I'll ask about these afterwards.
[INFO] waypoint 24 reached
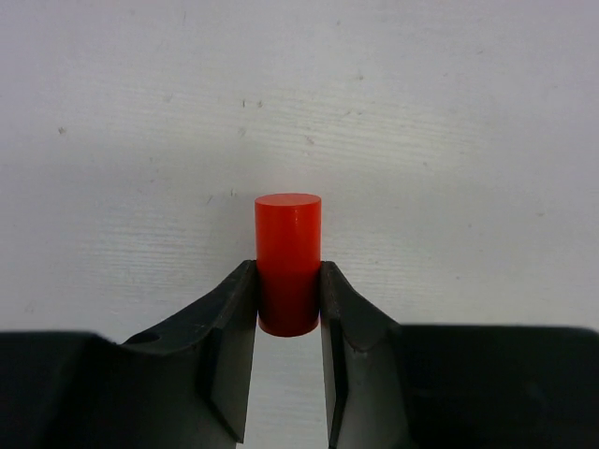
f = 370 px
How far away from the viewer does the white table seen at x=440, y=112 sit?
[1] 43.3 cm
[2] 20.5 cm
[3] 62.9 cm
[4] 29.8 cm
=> 2
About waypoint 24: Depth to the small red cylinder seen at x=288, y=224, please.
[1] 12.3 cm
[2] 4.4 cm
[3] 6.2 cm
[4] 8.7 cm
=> 1
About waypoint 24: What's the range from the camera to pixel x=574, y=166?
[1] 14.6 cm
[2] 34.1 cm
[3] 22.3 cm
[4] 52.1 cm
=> 3
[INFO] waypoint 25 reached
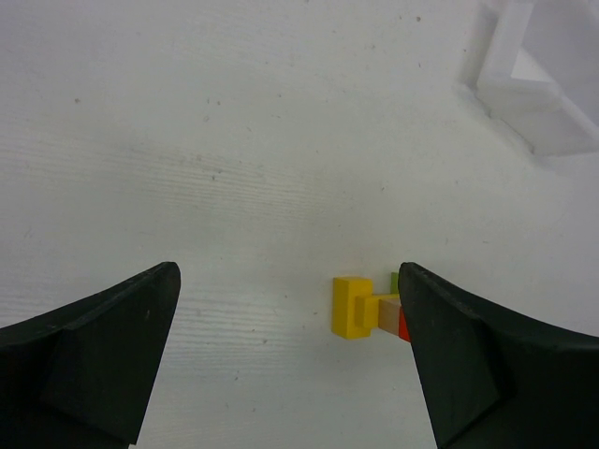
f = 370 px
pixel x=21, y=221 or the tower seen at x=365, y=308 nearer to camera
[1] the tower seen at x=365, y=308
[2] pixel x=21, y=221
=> 2
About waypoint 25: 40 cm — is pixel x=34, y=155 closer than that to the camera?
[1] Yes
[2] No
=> 1
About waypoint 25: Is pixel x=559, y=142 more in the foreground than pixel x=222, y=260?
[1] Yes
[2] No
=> 2
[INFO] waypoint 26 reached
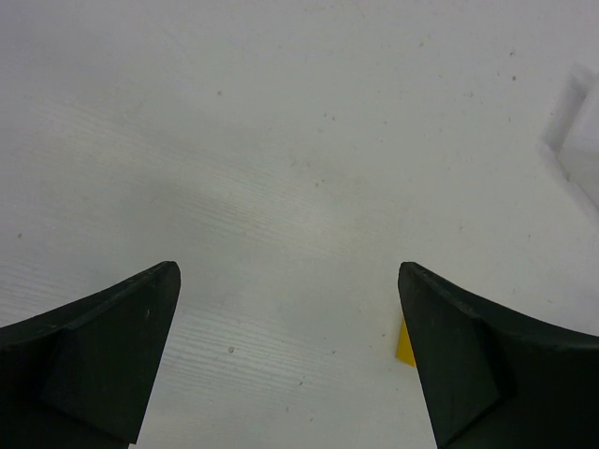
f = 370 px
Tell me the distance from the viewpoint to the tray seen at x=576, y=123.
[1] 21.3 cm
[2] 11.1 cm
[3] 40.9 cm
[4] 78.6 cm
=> 3
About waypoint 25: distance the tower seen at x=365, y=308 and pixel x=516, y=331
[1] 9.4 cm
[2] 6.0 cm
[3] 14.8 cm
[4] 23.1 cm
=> 4
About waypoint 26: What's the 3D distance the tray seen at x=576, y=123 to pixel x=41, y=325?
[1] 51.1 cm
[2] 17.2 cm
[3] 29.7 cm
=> 1
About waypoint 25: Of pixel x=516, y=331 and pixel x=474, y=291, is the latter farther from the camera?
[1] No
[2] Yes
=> 2
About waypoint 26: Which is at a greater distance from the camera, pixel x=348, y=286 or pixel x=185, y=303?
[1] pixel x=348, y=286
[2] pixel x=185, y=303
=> 1
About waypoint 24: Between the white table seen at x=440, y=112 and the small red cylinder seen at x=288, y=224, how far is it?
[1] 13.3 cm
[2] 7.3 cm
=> 1
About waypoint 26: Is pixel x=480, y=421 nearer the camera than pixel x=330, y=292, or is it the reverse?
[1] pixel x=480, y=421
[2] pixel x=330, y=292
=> 1
